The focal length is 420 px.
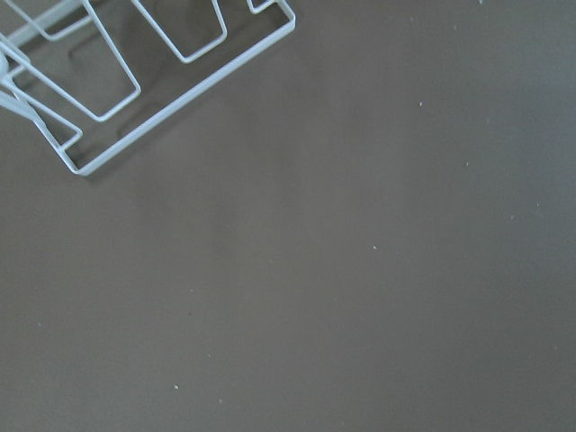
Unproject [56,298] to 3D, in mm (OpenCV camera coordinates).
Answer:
(-194, 67, 349)

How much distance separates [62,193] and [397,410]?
1.101 ft

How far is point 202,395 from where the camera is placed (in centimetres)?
34.7

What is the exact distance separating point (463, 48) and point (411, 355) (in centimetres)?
27.0

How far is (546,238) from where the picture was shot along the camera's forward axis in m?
0.359

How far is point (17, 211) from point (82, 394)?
16.3 centimetres

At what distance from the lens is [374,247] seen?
0.356m

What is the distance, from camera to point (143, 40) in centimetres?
36.1

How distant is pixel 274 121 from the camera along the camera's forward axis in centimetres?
36.0

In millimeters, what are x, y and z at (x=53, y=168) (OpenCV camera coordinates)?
(-199, -42, 354)

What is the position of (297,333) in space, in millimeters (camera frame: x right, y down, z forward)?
(8, 96, 351)

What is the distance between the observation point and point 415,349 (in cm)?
35.2

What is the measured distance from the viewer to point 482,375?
0.352 meters

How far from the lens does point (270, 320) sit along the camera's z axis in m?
0.351

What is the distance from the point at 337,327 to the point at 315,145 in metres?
0.155

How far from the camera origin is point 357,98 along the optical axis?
362 millimetres

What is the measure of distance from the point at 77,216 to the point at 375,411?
11.76 inches

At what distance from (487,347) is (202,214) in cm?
26.6
